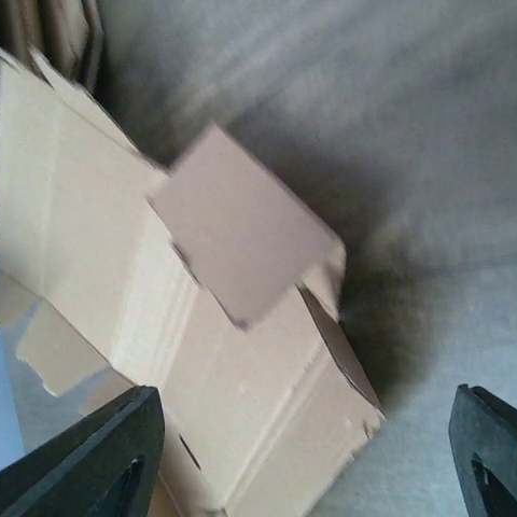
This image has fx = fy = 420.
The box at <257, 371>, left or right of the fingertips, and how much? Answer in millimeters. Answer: left 27
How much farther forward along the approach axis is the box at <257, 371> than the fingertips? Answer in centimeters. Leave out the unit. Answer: 11.5
